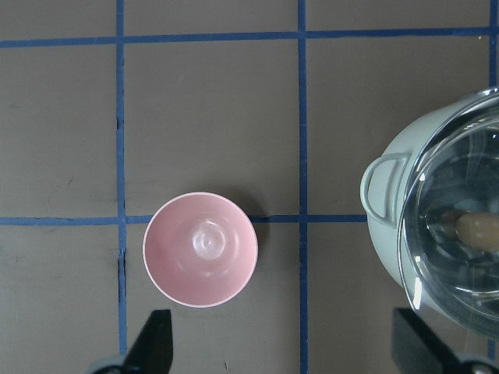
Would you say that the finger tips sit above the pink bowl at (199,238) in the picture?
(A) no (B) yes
(A) no

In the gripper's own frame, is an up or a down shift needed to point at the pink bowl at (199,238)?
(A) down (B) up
(A) down

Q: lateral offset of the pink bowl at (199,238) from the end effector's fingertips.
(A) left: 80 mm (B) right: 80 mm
(A) left: 80 mm

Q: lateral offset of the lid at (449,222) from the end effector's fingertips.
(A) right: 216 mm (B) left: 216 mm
(A) right: 216 mm

